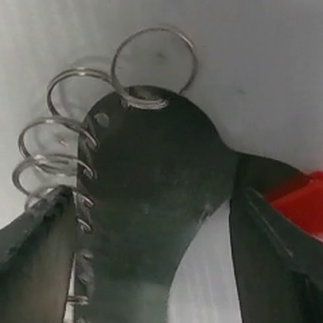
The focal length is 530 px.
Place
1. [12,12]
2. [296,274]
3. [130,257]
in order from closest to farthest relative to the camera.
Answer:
[296,274]
[12,12]
[130,257]

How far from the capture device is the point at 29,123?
16.1 cm

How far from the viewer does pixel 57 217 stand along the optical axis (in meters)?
0.120

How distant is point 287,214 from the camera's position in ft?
0.463

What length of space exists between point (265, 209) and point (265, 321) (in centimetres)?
2.9

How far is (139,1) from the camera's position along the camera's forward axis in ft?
0.442

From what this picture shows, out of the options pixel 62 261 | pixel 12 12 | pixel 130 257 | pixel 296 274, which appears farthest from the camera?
pixel 130 257

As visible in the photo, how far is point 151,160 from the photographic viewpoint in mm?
151

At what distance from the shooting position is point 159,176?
0.501 ft

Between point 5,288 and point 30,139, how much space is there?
0.287 feet

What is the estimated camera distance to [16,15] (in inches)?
5.77

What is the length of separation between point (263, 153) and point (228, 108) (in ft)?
0.051

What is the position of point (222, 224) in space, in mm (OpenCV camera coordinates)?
(18, 18, 157)

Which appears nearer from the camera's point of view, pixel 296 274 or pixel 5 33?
pixel 296 274

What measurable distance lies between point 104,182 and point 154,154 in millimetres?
19

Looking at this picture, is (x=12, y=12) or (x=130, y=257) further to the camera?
(x=130, y=257)

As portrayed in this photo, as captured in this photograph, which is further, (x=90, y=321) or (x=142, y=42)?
(x=90, y=321)

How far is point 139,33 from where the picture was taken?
0.139m

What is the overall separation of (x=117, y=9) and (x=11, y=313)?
8.4 centimetres

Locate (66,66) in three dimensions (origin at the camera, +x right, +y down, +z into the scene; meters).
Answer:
(-0.027, -0.027, 0.149)

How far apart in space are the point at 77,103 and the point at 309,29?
0.223 ft

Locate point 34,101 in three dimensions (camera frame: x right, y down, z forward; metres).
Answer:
(-0.038, -0.018, 0.157)

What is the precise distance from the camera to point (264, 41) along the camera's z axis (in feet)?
0.427
